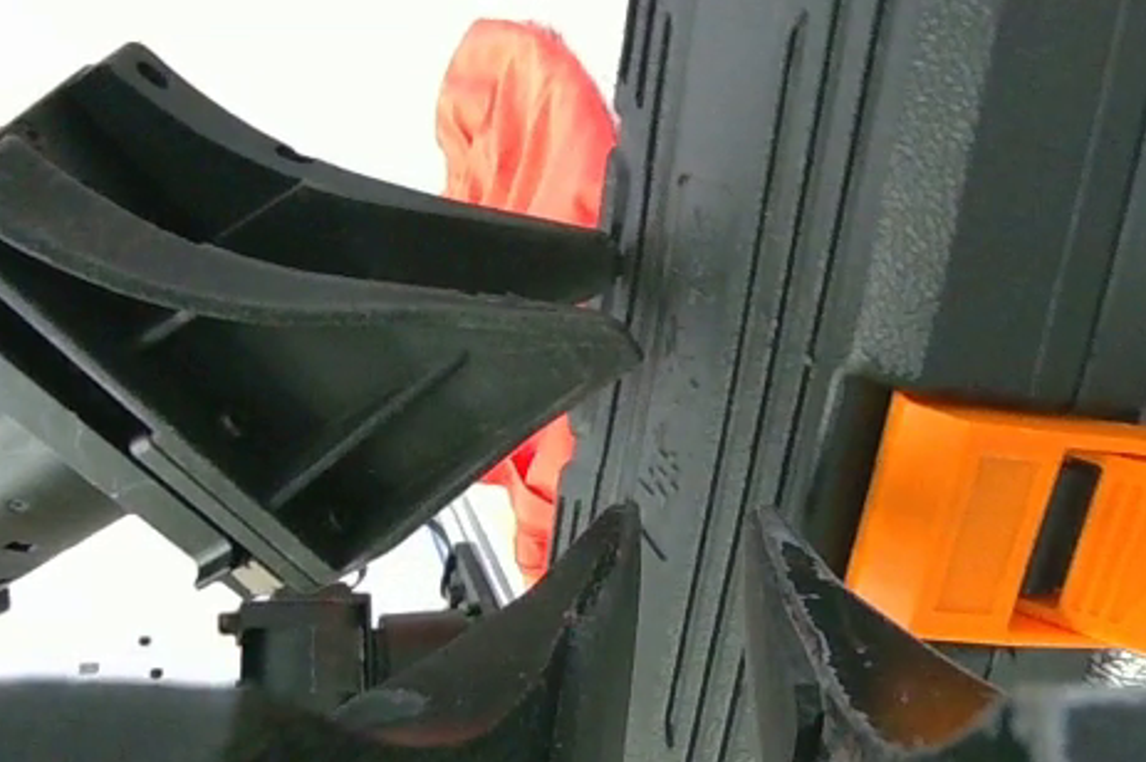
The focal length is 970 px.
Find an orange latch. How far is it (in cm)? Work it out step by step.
Pixel: (1018, 528)
Edges: (1017, 644), (1047, 418)
Span in the image = √((1047 − 1017)² + (644 − 418)²) = 228 px
Physical span ≈ 3.5 cm
Depth = focal length × physical span ÷ span in the image = 970 × 3.5 ÷ 228 = 14.9 cm
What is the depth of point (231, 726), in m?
0.03
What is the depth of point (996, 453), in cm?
14.0
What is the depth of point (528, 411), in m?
0.20
